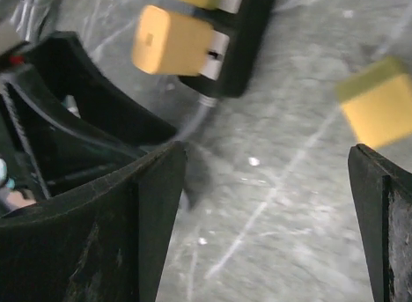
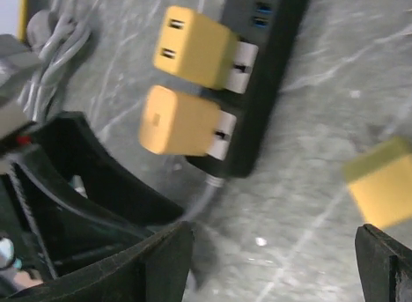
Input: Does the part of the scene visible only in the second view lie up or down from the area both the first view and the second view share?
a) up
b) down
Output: a)
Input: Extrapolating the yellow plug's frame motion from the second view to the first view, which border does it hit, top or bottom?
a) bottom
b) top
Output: b)
